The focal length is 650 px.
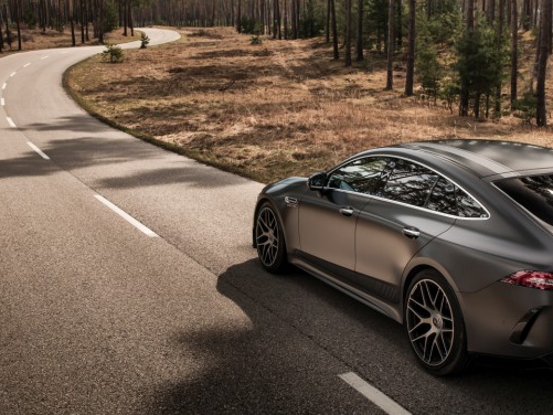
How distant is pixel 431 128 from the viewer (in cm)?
1864

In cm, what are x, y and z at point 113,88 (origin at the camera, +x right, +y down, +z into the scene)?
(-789, -575, 3131)

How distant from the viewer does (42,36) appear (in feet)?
243

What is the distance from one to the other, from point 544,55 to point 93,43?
5552 cm

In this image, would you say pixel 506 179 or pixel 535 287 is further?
pixel 506 179

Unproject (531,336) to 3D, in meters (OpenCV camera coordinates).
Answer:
(1.54, 0.78, 3.90)

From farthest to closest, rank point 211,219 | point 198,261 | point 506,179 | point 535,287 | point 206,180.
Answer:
point 206,180, point 211,219, point 198,261, point 506,179, point 535,287

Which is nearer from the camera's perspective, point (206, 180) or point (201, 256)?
point (201, 256)

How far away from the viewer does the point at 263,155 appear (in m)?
15.2

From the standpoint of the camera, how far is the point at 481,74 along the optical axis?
2089 centimetres

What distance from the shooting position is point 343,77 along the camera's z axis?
35.1 meters

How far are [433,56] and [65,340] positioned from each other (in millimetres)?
21567

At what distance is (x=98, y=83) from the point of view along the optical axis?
3312 cm

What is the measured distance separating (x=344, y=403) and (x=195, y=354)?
1302mm

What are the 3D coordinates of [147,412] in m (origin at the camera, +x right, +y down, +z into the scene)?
(-0.82, 1.30, 4.18)

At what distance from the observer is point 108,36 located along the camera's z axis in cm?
7556

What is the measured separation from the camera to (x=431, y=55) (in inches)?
951

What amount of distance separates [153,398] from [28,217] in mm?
5695

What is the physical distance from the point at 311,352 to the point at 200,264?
2538mm

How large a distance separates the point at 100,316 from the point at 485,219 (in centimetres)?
339

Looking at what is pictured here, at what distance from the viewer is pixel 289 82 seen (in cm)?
3335

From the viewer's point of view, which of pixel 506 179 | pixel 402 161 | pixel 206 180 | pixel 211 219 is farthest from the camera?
pixel 206 180

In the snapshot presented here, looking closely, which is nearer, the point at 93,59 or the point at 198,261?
the point at 198,261
